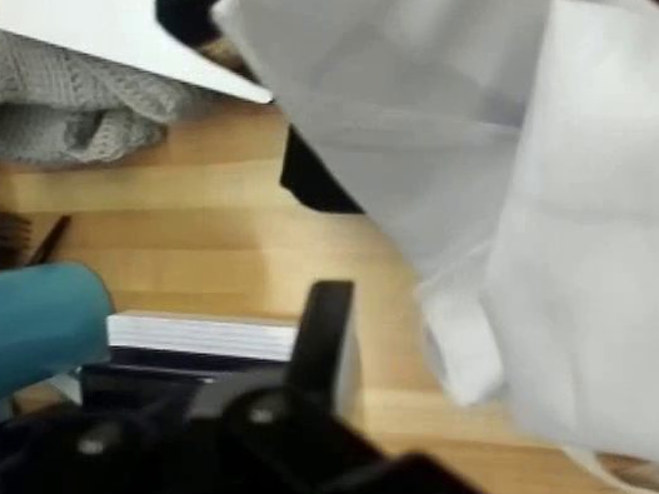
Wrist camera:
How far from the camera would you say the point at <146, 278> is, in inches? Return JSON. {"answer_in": 23.4}
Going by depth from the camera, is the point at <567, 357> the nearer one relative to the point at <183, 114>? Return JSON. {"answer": true}
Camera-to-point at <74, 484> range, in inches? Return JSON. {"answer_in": 4.0}
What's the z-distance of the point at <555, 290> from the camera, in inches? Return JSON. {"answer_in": 11.7}
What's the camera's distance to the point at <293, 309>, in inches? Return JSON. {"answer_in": 21.1}
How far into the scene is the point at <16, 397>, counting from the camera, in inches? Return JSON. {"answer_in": 24.7}
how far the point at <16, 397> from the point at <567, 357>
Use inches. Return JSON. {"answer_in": 17.0}
